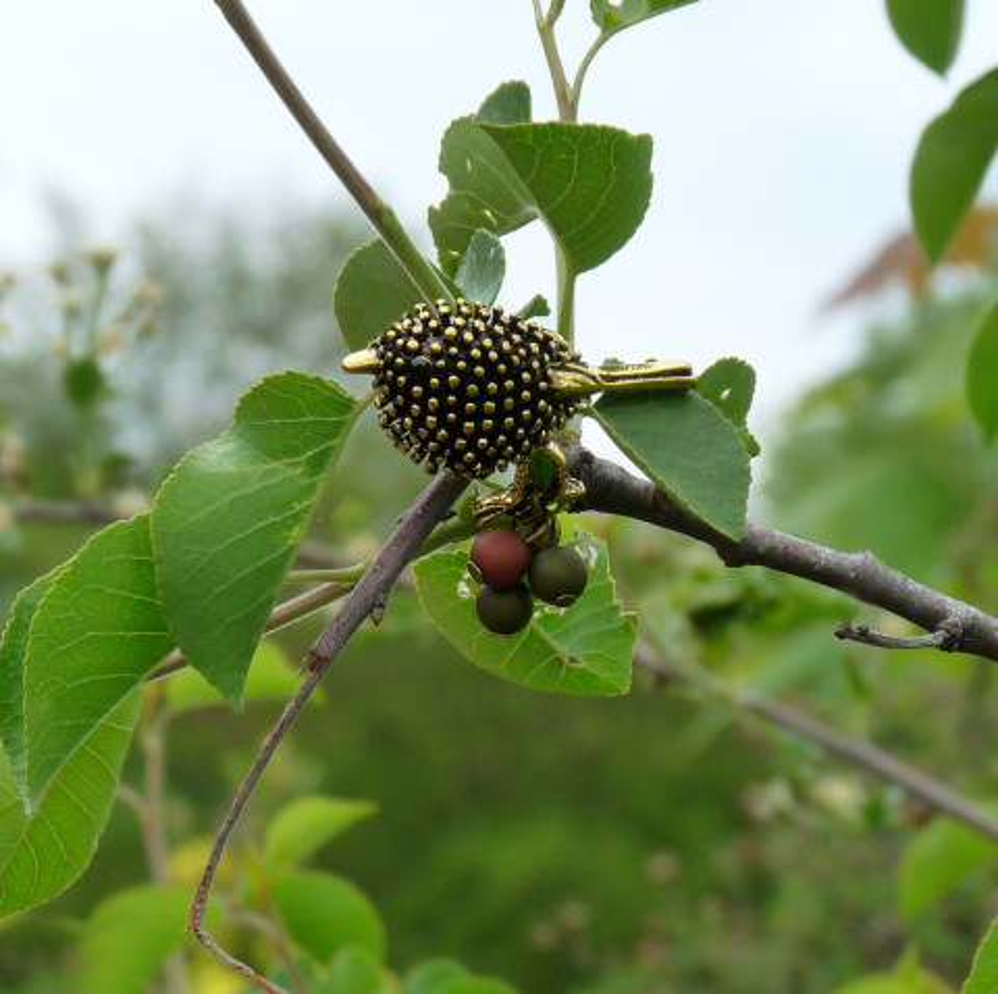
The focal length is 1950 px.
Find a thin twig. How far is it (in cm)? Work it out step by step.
Pixel: (317, 670)
Edge pixels: (200, 940), (441, 475)
Size in pixels = √((441 - 200)² + (940 - 475)²) = 524 px
Real size ≈ 6.3 cm
Depth = focal length × real size / size in pixels = 1950 × 6.3 / 524 = 23.4 cm
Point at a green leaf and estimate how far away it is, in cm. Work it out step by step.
Pixel: (244, 518)
Edge pixels: (190, 660), (302, 373)
Size in pixels = √((302 - 190)² + (660 - 373)²) = 308 px
Real size ≈ 3.6 cm
Depth = focal length × real size / size in pixels = 1950 × 3.6 / 308 = 22.8 cm
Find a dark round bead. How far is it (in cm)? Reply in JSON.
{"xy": [558, 574], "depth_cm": 25.7}
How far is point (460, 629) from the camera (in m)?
0.281
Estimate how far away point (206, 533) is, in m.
0.226
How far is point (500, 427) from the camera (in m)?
0.246
